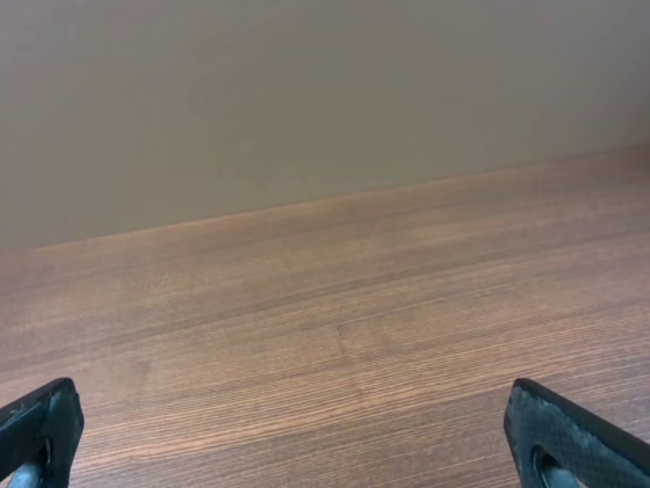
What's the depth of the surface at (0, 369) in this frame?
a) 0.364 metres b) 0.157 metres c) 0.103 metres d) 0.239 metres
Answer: a
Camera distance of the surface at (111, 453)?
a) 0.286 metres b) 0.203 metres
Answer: a
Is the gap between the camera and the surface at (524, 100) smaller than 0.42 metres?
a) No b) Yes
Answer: a
